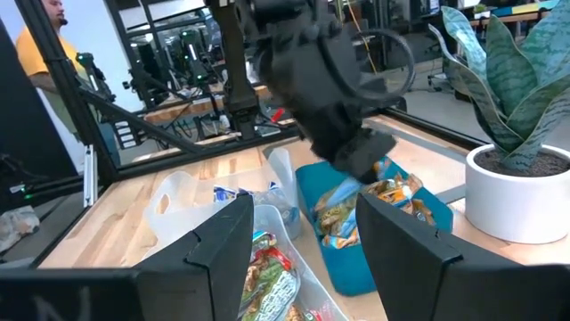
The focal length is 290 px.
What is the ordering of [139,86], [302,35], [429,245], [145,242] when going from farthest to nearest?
1. [139,86]
2. [145,242]
3. [302,35]
4. [429,245]

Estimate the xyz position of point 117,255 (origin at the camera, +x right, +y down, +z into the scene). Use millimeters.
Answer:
(-247, 141, 427)

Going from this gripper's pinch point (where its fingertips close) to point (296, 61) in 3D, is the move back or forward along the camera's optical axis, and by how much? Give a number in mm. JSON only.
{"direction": "forward", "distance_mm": 124}

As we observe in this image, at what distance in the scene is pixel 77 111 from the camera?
2.152ft

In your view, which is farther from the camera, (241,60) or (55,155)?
(55,155)

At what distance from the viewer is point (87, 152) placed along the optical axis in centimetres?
67.9

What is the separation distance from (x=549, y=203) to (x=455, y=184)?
14.5 cm

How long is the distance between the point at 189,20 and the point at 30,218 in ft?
8.057

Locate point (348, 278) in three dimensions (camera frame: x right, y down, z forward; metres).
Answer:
(0.060, 0.108, 0.266)

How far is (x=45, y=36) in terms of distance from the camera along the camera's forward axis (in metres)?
0.602

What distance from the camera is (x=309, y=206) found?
41.5 cm

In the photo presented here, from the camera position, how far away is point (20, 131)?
2.717 meters

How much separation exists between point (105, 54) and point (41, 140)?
1079 mm

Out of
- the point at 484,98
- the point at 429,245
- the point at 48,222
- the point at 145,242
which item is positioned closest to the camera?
the point at 429,245

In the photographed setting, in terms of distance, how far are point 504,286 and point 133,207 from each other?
628mm

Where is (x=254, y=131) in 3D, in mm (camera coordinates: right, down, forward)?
(-77, -76, 762)

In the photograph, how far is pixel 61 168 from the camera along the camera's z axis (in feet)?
9.896

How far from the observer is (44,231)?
258.5cm

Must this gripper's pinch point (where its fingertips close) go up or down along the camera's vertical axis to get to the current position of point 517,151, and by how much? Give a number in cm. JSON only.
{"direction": "up", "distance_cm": 2.8}

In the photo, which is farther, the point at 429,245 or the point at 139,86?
the point at 139,86

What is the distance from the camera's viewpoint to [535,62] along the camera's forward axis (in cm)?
26.8

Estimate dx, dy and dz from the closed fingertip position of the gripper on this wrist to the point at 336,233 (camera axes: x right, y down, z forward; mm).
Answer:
(40, 51, 168)

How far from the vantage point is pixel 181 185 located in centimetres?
60.5

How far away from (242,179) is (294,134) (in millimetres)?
242

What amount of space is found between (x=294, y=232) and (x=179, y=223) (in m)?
0.147

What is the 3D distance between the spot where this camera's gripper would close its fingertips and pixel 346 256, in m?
0.166

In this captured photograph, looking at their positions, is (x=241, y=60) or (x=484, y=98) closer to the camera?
(x=484, y=98)
